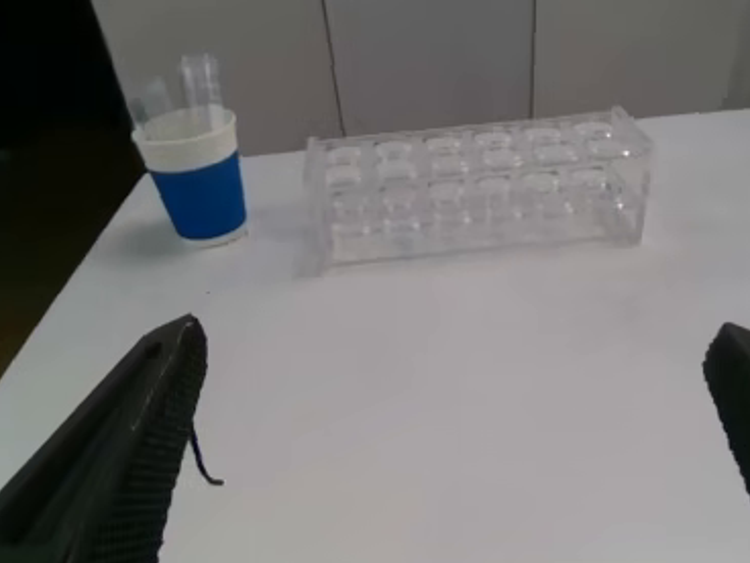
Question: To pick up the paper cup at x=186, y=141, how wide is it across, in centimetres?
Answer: ~6.2 cm.

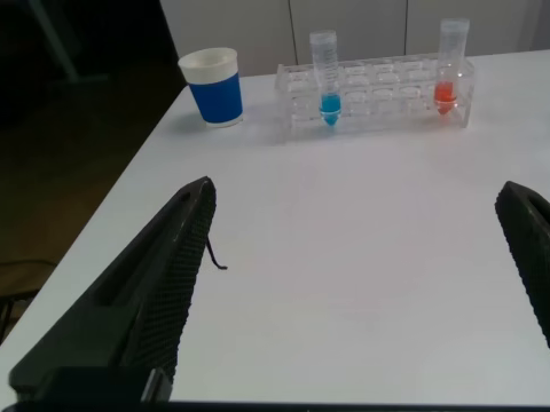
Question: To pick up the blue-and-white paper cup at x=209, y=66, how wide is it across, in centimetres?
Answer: ~6.2 cm.

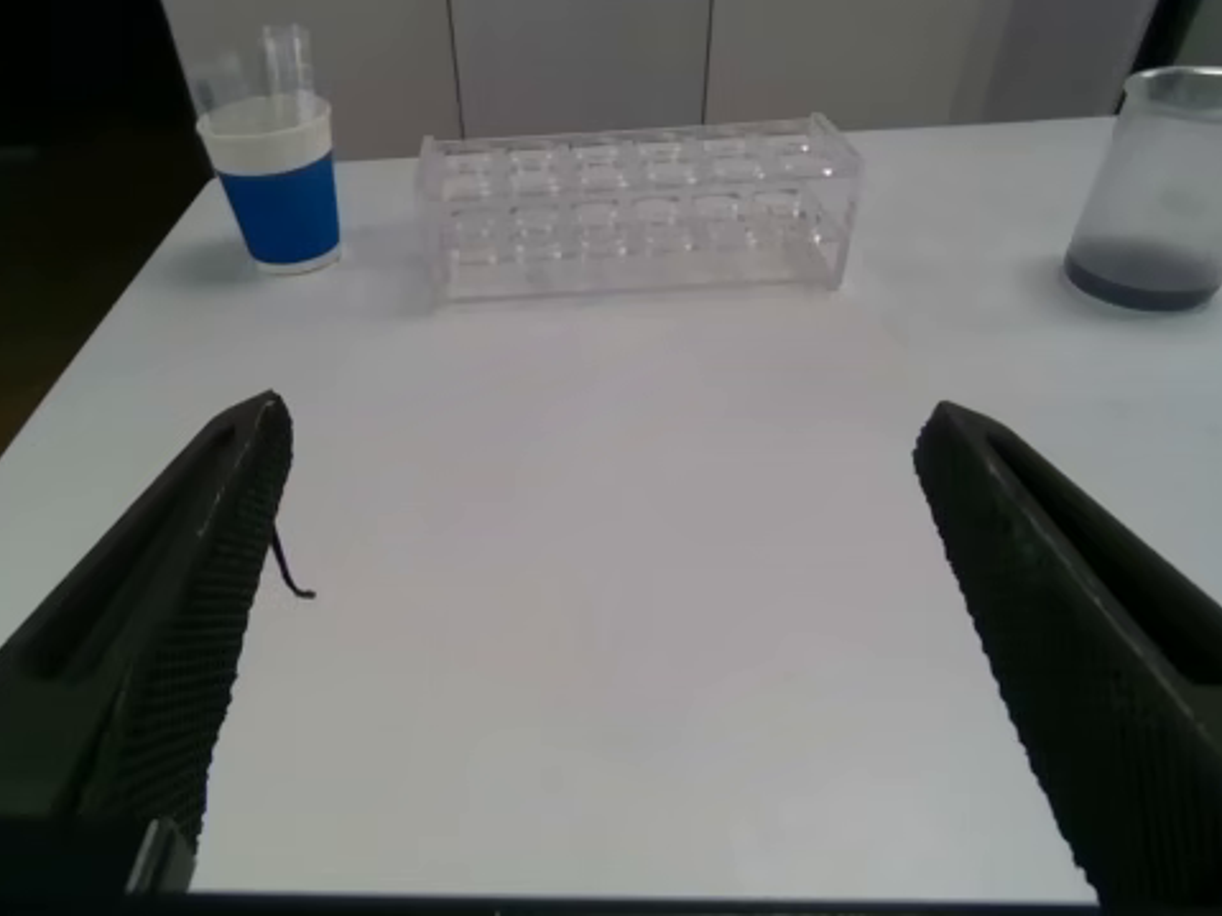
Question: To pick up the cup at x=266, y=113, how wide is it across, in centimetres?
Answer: ~7.0 cm.

